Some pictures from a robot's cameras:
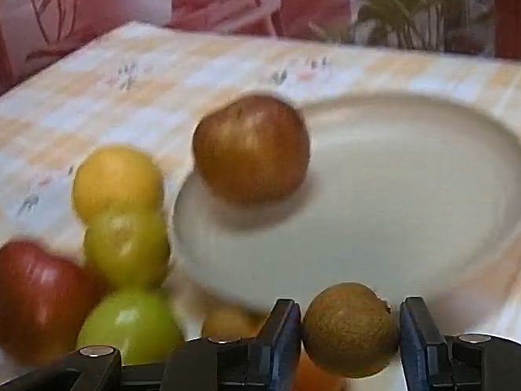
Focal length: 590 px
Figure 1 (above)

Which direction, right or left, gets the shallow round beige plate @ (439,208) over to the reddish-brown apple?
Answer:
left
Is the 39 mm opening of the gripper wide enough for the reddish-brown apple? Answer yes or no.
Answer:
no
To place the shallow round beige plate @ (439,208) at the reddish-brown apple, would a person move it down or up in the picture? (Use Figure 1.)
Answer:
up
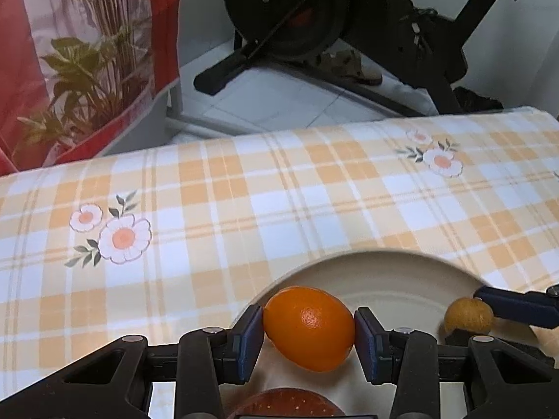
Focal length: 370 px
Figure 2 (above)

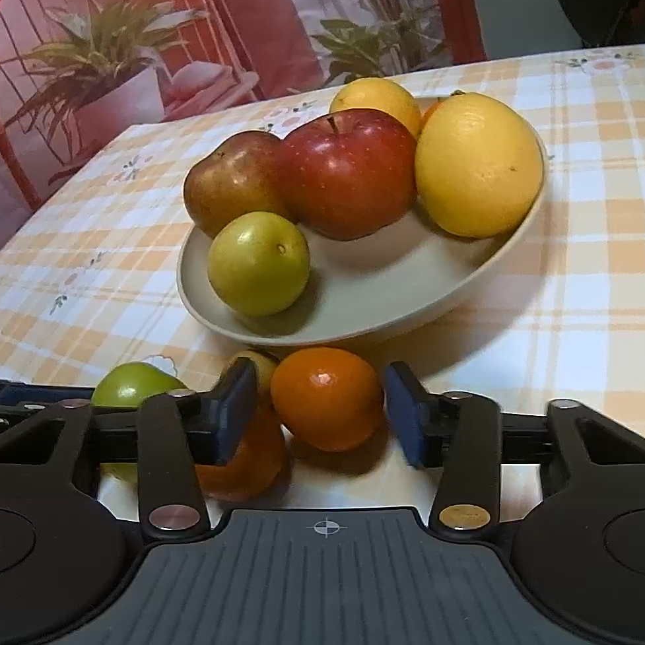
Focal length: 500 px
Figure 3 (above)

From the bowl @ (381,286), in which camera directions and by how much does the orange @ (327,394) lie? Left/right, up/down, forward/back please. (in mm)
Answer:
26 mm to the left, 30 mm down, 70 mm back
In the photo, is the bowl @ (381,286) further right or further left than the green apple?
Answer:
right
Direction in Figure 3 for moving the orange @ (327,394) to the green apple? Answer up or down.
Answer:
up
